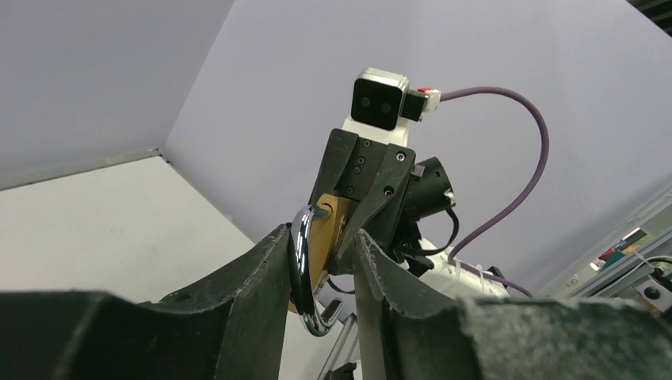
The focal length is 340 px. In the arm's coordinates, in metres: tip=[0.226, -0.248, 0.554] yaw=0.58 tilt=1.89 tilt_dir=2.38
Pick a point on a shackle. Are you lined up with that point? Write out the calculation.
Shackle: pixel (302, 241)
Spot straight below the gripper: below the picture
Offset right in the picture ≈ -0.006 m
Offset up in the picture ≈ -0.004 m
Picture right, in the arm's axes = (cos(yaw), sin(yaw)) = (cos(0.58), sin(0.58)) = (0.836, 0.548)
Picture up, in the arm's axes = (-sin(yaw), cos(yaw)) = (-0.548, 0.836)
Move = offset right * picture right + offset up * picture up = -0.006 * (0.836, 0.548) + (-0.004) * (-0.548, 0.836) = (-0.003, -0.007) m
New position = tip + move = (0.226, -0.248) + (-0.003, -0.007) = (0.223, -0.255) m
Distance to move = sqrt((-0.003)^2 + (-0.007)^2) = 0.008 m
Lined up (within 0.02 m)? 0.008 < 0.02, so yes
